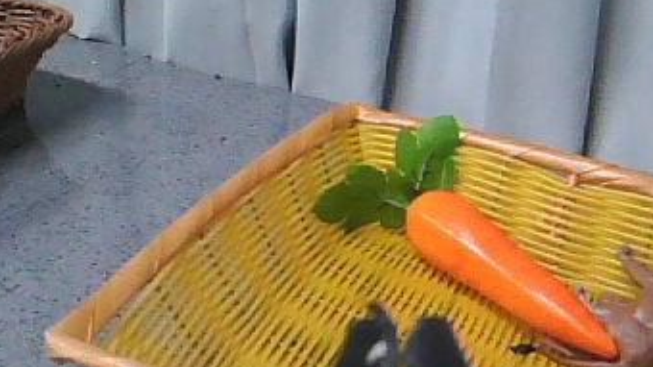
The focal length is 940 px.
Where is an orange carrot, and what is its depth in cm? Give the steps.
Location: (450, 229)
Edges: (411, 202), (616, 357)
Size in the image = √((616 − 411)² + (357 − 202)²) = 257 px
Actual size ≈ 14.3 cm
Distance = focal length × actual size ÷ size in the image = 940 × 14.3 ÷ 257 = 52.3 cm
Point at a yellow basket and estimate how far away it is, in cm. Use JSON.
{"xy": [227, 316], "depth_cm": 45.1}
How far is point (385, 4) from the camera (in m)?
0.735
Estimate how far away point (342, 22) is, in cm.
74.1
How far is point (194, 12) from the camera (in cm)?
76.6
